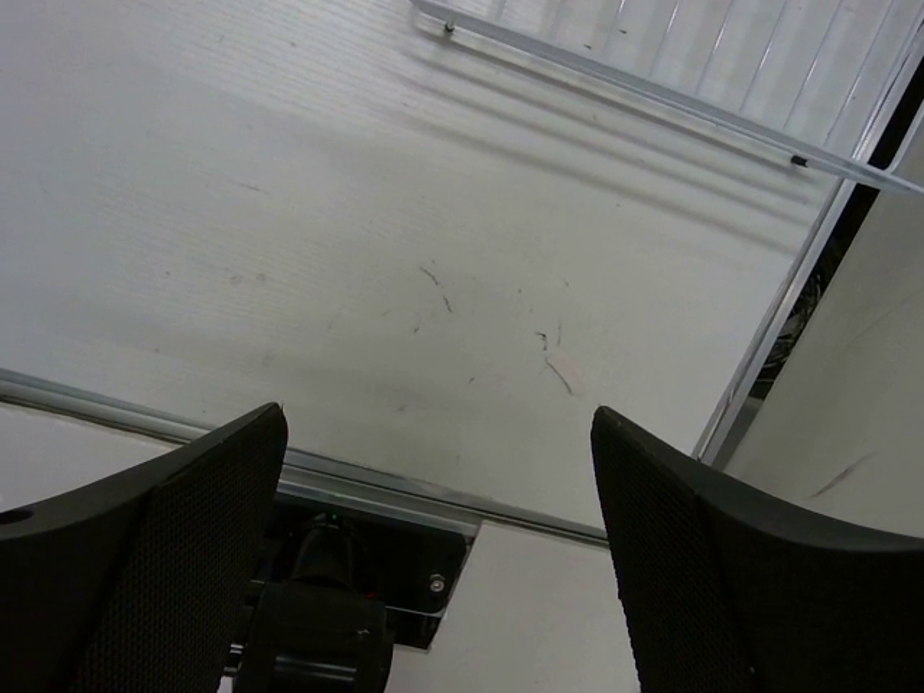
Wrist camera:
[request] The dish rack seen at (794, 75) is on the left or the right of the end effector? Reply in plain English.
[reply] The dish rack seen at (794, 75) lies to the gripper's right.
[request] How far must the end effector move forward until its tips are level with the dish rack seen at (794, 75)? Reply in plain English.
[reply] For the fingertips to be even with the dish rack seen at (794, 75), the arm must advance 26.9 centimeters.
